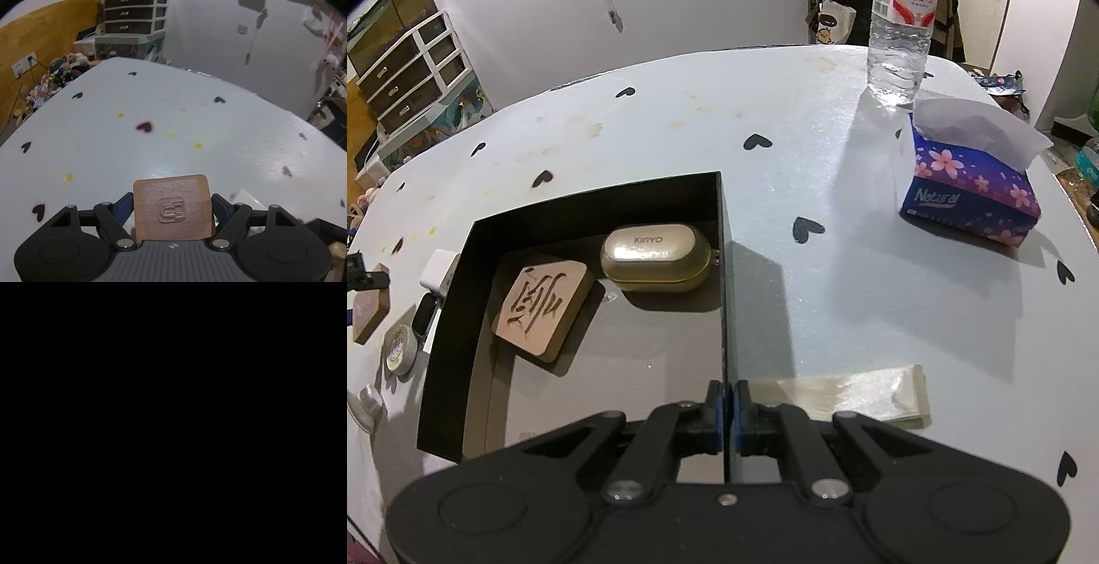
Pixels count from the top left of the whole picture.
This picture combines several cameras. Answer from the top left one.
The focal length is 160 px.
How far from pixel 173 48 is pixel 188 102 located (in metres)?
0.81

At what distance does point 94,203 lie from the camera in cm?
20.0

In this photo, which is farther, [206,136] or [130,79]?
[130,79]

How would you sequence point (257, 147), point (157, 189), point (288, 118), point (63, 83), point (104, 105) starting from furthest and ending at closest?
point (63, 83) > point (288, 118) > point (104, 105) > point (257, 147) > point (157, 189)

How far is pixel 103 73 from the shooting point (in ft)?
1.30

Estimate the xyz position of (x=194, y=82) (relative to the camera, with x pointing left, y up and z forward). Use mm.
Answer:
(-58, 203, 397)

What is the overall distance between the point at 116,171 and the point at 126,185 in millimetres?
28

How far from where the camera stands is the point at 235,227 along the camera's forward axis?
0.235 ft

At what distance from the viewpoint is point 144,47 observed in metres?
0.71

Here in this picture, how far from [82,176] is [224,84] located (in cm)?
41.8

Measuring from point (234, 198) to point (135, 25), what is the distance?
3.053 ft

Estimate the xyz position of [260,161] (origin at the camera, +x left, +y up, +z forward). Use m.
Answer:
(-0.162, -0.006, 0.269)

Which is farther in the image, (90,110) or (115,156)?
(90,110)

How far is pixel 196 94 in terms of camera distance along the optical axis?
1.194 feet

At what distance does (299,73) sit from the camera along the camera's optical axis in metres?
0.65

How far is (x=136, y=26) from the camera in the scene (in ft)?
2.10

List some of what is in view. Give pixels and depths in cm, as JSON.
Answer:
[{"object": "tile", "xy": [172, 208], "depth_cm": 12.9}]

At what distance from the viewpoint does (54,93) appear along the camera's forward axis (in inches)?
22.68
